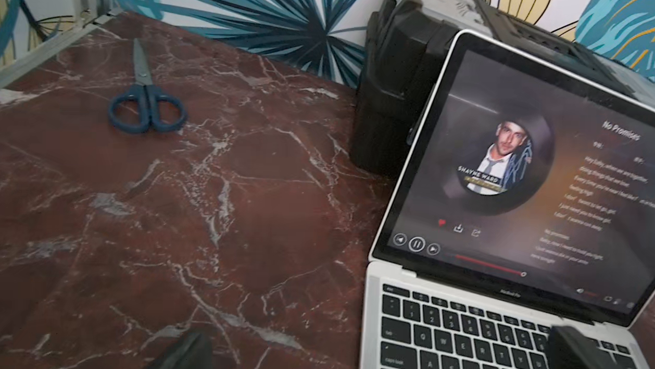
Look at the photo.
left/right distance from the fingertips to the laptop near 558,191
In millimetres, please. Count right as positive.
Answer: +163
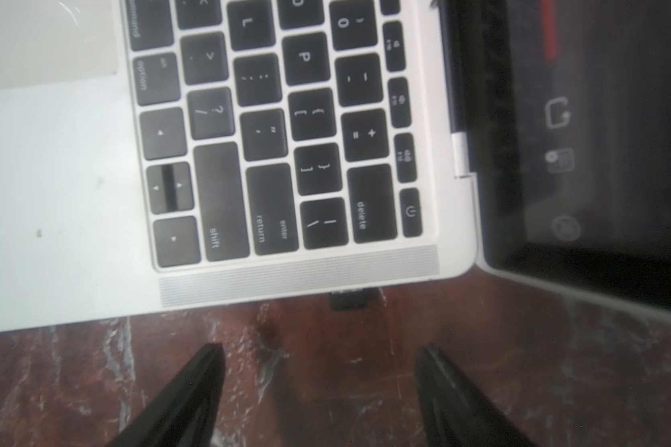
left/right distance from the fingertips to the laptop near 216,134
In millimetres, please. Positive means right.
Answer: -39
